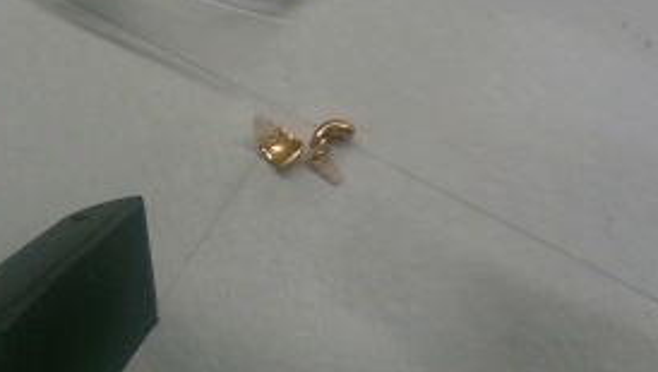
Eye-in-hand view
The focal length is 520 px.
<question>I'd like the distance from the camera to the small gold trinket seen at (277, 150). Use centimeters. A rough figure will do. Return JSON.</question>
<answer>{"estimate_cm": 15}</answer>
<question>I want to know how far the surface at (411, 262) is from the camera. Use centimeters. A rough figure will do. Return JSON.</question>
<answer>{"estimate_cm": 14}</answer>
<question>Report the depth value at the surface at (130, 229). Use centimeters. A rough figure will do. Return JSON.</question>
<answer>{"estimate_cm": 8}</answer>
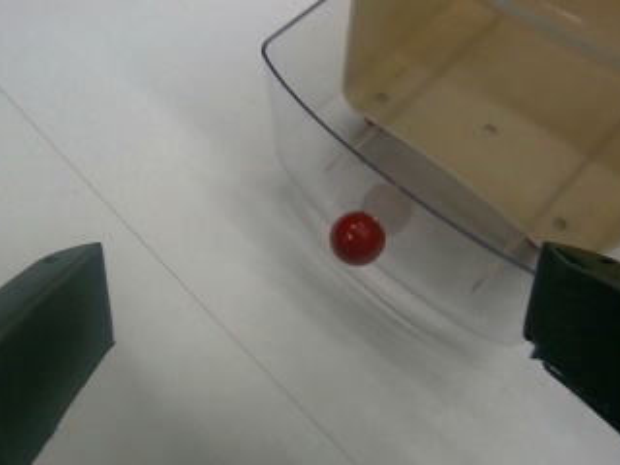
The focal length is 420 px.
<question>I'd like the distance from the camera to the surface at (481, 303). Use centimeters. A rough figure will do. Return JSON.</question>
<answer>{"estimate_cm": 18}</answer>
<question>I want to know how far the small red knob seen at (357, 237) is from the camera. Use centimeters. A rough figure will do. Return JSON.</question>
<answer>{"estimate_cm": 13}</answer>
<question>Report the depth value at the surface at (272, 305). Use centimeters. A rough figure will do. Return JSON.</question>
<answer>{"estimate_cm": 18}</answer>
